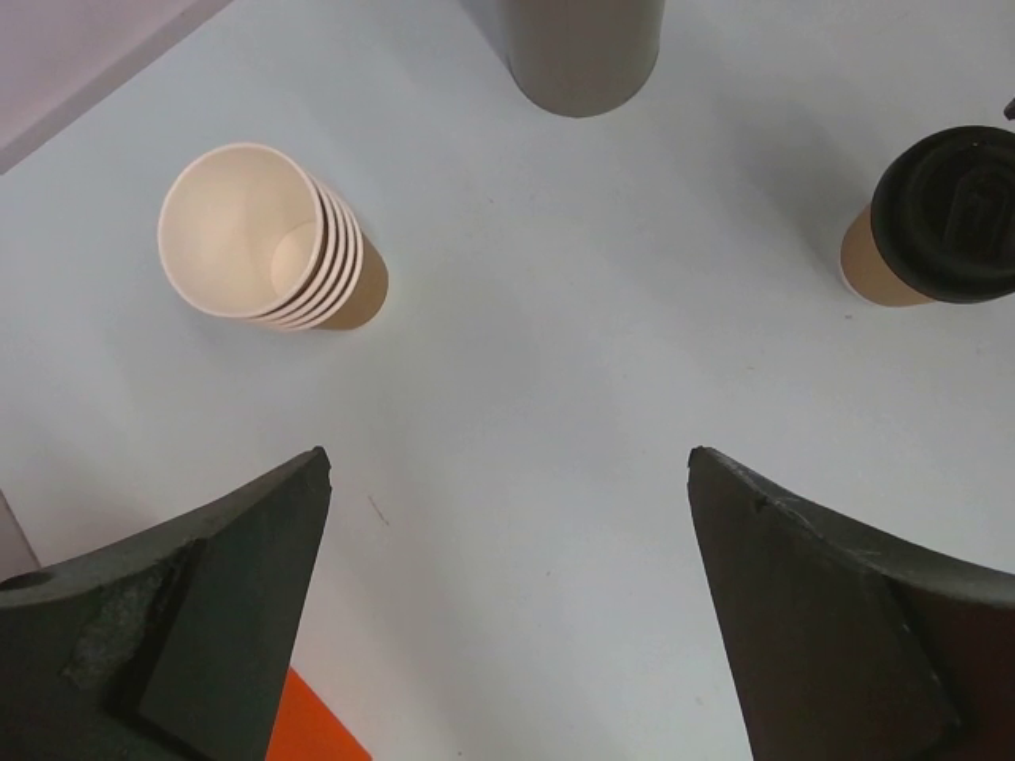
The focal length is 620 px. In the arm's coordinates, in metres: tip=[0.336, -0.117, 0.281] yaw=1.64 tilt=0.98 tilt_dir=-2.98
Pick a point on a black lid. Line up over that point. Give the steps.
Black lid: pixel (942, 210)
Going straight down, the gripper lands at: (566, 449)
Error right in the image ≈ 0.190 m
Error up in the image ≈ 0.115 m
Image right, in the arm's axes = (cos(yaw), sin(yaw)) = (cos(1.64), sin(1.64)) = (-0.069, 0.998)
Image up, in the arm's axes = (-sin(yaw), cos(yaw)) = (-0.998, -0.069)
Move = error right × image right + error up × image up = 0.190 × (-0.069, 0.998) + 0.115 × (-0.998, -0.069) = (-0.128, 0.182) m
New position = tip + move = (0.336, -0.117) + (-0.128, 0.182) = (0.208, 0.065) m
Distance to move = √((-0.128)² + 0.182²) = 0.223 m
Lined up before moving (within 0.02 m)? 0.223 ≥ 0.02, so no
